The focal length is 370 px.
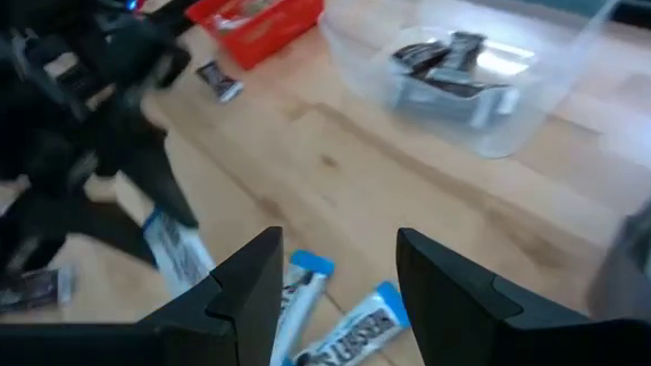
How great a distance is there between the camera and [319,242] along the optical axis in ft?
0.949

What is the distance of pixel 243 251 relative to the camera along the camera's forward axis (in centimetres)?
8.7

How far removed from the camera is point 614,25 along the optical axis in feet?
1.123

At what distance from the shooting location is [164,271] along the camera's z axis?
0.205m

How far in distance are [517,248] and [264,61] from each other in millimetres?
342

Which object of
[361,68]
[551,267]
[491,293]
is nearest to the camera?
[491,293]

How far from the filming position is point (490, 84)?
0.318 meters

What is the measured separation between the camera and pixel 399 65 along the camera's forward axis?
0.348 m

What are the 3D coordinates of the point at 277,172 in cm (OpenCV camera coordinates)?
(-4.4, -1.0, 34.1)

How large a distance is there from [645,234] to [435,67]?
0.204m

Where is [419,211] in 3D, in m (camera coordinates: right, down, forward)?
(0.071, 0.022, 0.283)

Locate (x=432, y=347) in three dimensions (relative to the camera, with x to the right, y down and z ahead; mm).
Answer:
(24, 37, 83)

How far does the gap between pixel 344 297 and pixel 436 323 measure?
18.7cm

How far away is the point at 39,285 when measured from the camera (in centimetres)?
32.0

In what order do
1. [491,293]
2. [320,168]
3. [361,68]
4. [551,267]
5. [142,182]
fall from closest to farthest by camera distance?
[491,293] → [142,182] → [551,267] → [320,168] → [361,68]

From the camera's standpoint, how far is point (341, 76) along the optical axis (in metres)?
0.397

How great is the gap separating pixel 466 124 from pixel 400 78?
7.4 cm

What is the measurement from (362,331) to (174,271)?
12.0 cm

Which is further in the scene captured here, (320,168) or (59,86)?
(320,168)

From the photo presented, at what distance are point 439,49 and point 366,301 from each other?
0.816ft

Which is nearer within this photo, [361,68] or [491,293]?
[491,293]

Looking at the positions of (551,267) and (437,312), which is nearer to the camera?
(437,312)

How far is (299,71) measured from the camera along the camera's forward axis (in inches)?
16.56
